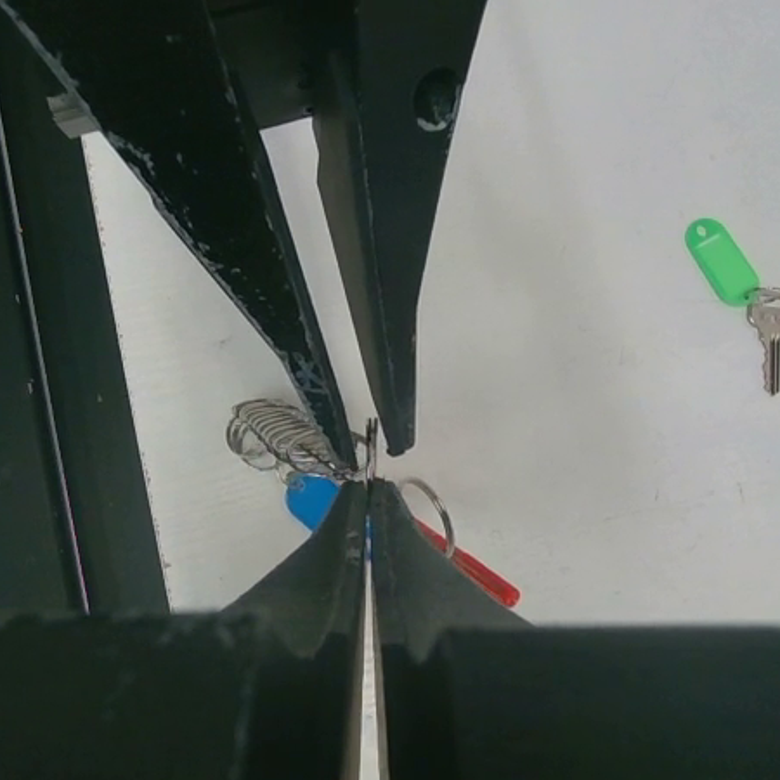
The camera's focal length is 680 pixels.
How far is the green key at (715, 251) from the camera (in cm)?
33.6
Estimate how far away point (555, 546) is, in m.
0.306
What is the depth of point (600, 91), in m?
0.342
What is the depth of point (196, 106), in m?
0.090
